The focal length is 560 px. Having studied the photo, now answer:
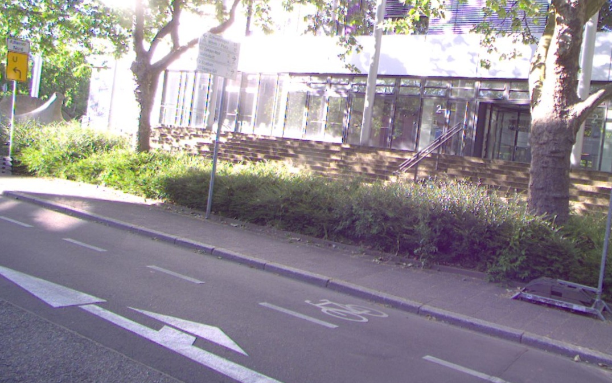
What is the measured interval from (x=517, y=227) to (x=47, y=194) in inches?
394

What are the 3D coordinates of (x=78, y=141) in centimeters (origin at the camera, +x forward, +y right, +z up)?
(1601, -605, 131)

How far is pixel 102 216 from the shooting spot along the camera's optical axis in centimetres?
1105

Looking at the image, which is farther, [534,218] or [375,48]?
[375,48]

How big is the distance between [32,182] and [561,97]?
12608 mm

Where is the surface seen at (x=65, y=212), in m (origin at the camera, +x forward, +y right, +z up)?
(11.45, -4.56, -0.36)

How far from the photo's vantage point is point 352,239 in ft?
32.6

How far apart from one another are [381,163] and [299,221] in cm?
835

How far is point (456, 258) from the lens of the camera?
8722 millimetres

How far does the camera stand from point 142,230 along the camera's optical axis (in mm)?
10019

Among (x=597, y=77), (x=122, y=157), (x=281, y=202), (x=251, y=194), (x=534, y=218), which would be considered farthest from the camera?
(x=597, y=77)

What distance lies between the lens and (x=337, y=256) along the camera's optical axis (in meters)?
9.20

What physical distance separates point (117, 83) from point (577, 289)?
27.4 m

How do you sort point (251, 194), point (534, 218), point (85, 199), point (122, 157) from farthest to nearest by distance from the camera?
point (122, 157), point (85, 199), point (251, 194), point (534, 218)

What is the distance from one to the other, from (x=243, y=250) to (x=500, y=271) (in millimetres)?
3953

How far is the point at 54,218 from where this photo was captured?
10730 mm

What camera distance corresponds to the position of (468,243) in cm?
837

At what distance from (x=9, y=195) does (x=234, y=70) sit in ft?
18.1

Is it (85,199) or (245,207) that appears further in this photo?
(85,199)

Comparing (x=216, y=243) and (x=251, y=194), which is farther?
(x=251, y=194)

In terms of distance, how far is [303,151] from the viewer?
20.5 metres

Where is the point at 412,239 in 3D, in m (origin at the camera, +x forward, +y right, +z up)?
(8.96, 1.73, -0.74)

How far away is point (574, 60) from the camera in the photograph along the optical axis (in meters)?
8.09
